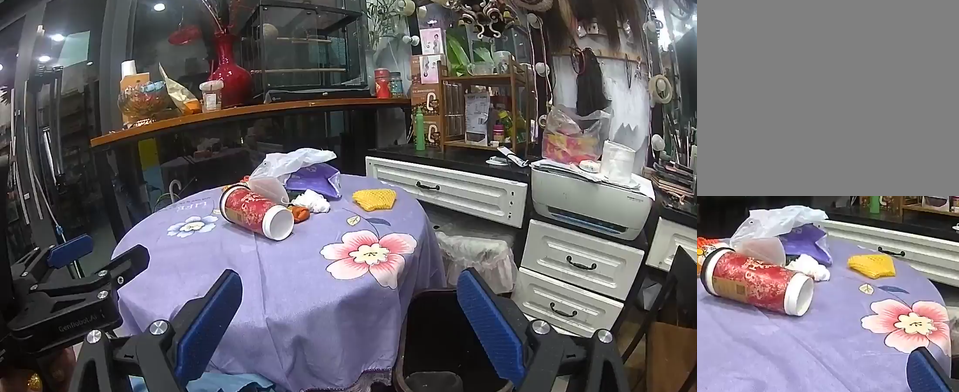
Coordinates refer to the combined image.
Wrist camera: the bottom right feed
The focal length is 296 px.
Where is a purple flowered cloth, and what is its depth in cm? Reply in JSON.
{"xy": [740, 368], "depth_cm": 32.2}
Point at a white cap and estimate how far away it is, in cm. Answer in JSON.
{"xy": [799, 295], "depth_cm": 43.4}
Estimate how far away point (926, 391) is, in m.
0.092
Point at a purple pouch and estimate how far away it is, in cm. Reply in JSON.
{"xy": [809, 241], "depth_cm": 65.2}
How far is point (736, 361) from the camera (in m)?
0.334
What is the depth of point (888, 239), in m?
1.029
